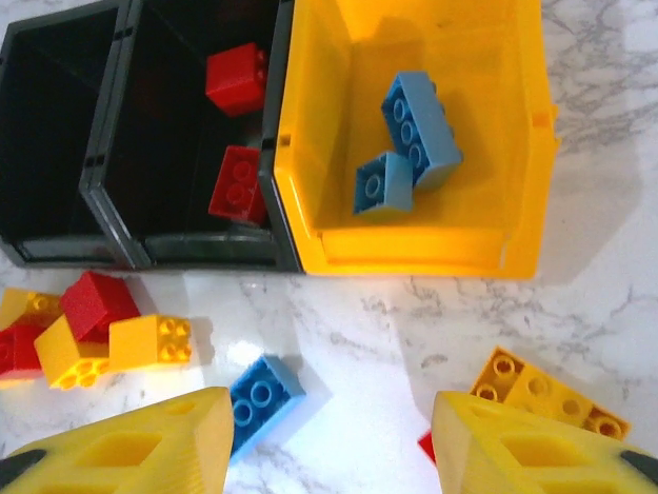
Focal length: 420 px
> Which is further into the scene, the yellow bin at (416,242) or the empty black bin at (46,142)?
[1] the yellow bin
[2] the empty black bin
2
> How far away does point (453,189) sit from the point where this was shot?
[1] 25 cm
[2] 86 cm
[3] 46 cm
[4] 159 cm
1
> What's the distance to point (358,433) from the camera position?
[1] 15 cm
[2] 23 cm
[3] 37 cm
2
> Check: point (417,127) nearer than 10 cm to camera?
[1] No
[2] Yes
1
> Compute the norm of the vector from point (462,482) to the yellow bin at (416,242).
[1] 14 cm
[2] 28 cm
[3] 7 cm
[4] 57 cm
1
